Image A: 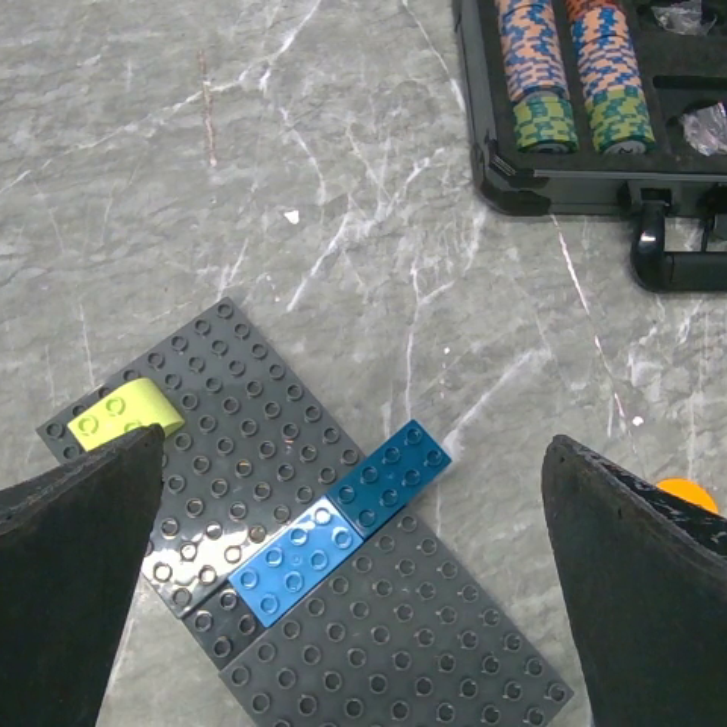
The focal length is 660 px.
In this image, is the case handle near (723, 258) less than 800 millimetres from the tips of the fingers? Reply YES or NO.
YES.
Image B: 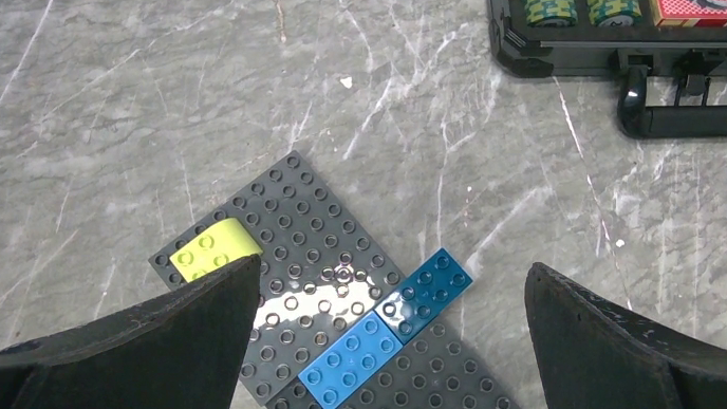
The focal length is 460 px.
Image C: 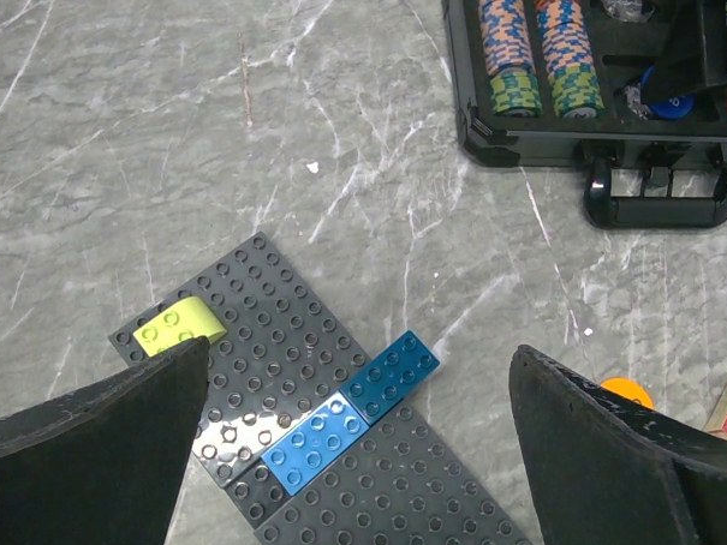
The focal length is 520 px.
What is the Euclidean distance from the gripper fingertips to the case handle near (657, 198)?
377 millimetres from the fingertips.
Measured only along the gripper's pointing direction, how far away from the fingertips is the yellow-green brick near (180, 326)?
The yellow-green brick near (180, 326) is 112 millimetres ahead.
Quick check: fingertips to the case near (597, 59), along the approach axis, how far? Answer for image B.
That'd be 251 millimetres.
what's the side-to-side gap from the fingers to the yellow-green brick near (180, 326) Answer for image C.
Looks like 124 millimetres to the left.
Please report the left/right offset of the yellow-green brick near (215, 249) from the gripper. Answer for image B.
Looks like 122 millimetres to the left.
